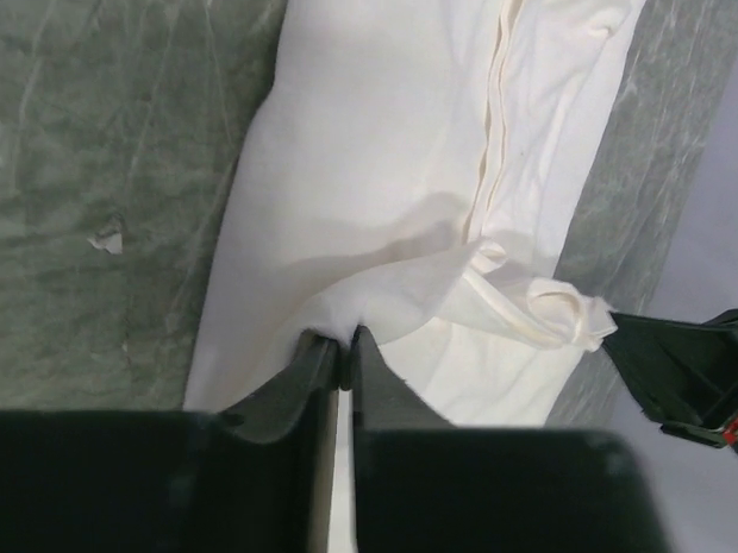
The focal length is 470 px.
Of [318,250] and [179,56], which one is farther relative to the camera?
[318,250]

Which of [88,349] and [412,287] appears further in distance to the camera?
[412,287]

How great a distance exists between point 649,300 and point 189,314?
569mm

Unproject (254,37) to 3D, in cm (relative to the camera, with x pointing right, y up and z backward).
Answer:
(-3.7, 7.7, -14.9)

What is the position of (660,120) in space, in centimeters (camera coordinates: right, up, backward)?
(25.4, 13.6, -40.4)

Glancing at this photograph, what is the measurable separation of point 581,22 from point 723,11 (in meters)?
0.286

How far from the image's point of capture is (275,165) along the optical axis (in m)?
0.163

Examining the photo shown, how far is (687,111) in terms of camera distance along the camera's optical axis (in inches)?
17.45

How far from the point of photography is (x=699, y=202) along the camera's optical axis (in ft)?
1.778

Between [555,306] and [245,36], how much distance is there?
20.3 centimetres

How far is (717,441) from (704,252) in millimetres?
360

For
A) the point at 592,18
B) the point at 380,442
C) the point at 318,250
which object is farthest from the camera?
the point at 592,18

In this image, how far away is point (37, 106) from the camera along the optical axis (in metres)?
0.118

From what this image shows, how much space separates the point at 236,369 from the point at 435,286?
8.6 centimetres

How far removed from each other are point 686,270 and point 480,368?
42.5 centimetres

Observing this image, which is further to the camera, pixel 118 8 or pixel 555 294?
pixel 555 294

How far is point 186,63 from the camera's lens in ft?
0.452

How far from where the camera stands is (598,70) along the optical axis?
28.1 cm

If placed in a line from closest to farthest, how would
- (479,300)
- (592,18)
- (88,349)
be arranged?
(88,349)
(479,300)
(592,18)

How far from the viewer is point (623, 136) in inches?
14.20

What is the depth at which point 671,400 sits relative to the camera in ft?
0.909

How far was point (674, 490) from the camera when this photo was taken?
0.611m

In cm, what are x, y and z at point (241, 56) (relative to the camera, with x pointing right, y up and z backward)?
(-4.1, 7.0, -14.8)
